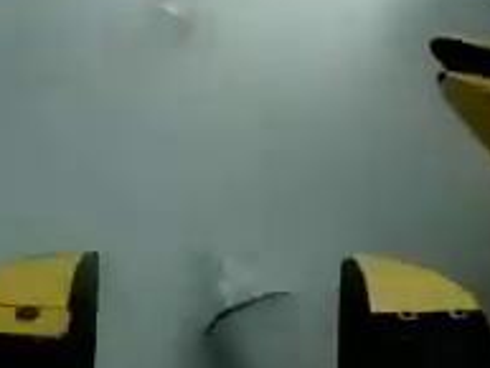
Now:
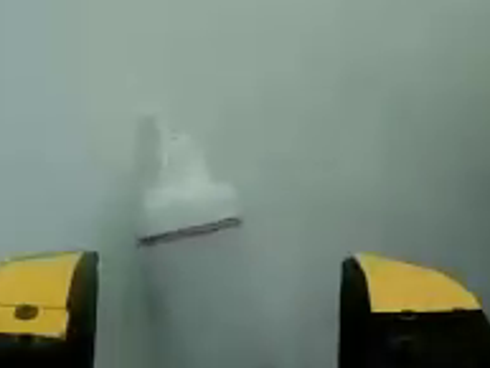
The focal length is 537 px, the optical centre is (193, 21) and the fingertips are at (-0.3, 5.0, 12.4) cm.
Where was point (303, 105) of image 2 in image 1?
[307, 234]
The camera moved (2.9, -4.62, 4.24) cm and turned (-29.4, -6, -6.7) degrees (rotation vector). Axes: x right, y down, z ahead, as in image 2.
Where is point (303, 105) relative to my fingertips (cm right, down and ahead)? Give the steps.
Match in image 1: (307, 234)
Lens distortion: too large to triangulate
Depth by eye ~ 18.5 cm
Right of the camera ~ 3.9 cm
Down from the camera ~ 3.0 cm
Offset = (right, down, depth) - fingertips = (3.9, 3.0, 18.5) - (-0.3, 5.0, 12.4) = (4.2, -2.0, 6.1) cm
Is that point where the fingertips would close? no
